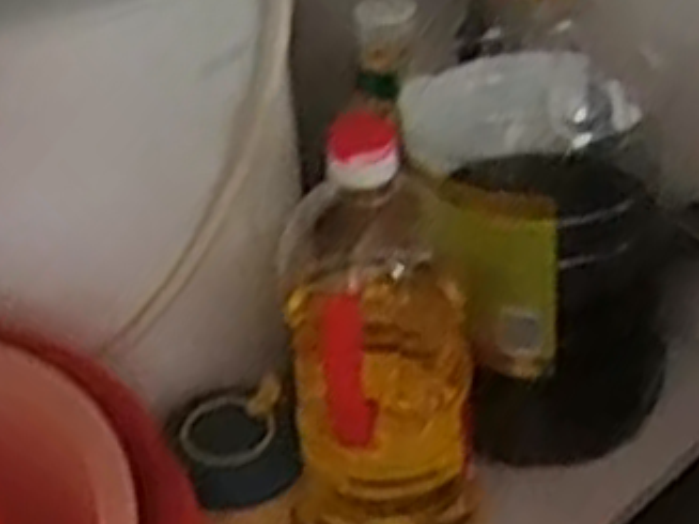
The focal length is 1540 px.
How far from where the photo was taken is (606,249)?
852mm

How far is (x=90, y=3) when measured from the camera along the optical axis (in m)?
0.844

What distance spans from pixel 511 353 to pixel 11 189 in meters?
0.310

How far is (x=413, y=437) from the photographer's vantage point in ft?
2.740

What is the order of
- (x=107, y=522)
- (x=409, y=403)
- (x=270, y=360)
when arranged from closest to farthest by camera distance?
(x=107, y=522)
(x=409, y=403)
(x=270, y=360)

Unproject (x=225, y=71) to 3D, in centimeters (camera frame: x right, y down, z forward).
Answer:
(-6.9, -10.5, 85.3)

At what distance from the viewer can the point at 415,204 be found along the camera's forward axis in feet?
2.676

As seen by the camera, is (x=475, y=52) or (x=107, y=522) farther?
(x=475, y=52)

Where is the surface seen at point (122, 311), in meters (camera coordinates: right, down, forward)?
(-0.137, 0.030, 0.931)

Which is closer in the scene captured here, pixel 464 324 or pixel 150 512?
pixel 150 512

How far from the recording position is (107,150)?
88.4cm

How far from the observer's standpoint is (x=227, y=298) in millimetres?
914

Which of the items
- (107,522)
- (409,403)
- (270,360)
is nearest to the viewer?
(107,522)

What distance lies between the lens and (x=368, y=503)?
33.45 inches

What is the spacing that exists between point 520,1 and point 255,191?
195 mm

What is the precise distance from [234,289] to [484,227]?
168 mm

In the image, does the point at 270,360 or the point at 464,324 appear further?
the point at 270,360

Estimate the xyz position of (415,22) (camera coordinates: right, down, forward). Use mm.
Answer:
(39, -140, 900)

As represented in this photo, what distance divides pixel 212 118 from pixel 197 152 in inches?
0.91

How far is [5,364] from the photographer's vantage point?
0.794 meters

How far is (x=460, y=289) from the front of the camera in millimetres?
830

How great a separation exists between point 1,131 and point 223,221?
0.140m

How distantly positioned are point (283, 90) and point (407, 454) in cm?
21.6
